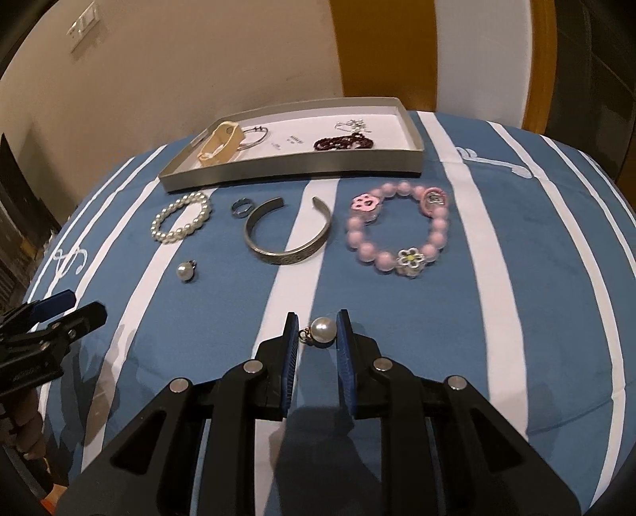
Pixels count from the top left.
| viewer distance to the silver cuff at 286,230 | 19 centimeters |
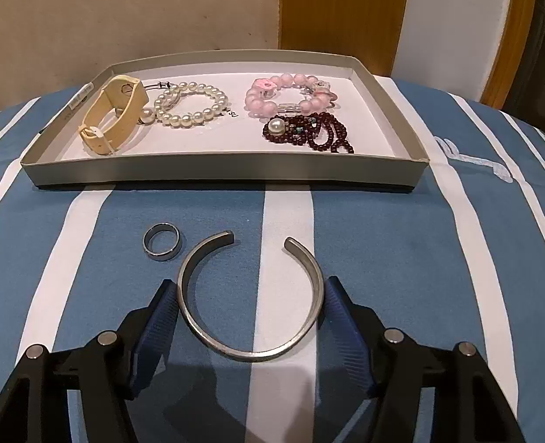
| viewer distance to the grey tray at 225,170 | 15 centimeters |
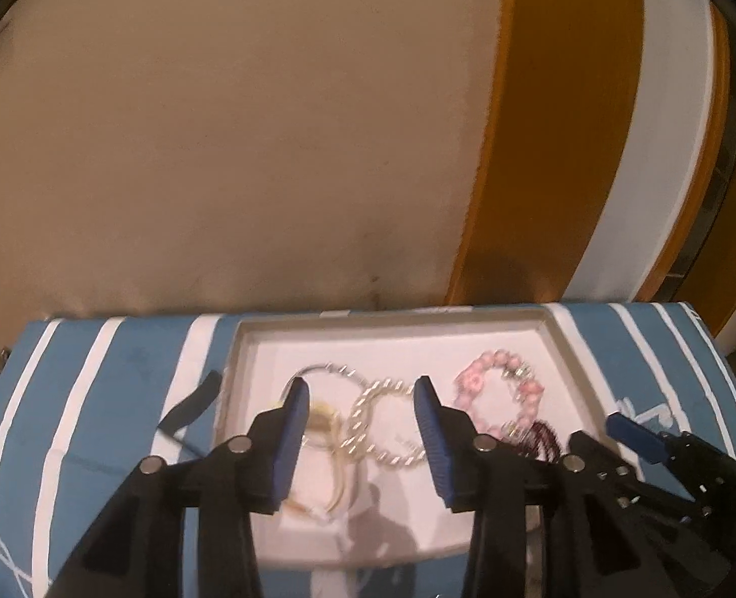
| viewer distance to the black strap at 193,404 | 21 centimeters |
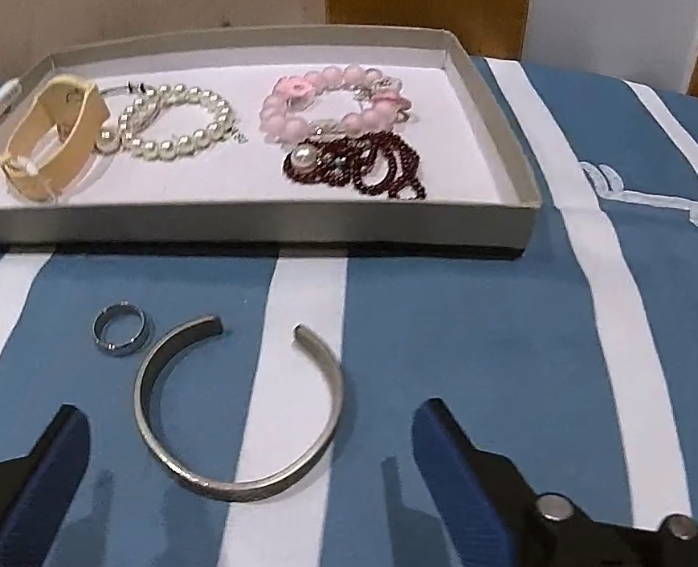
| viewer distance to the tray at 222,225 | 19 centimeters |
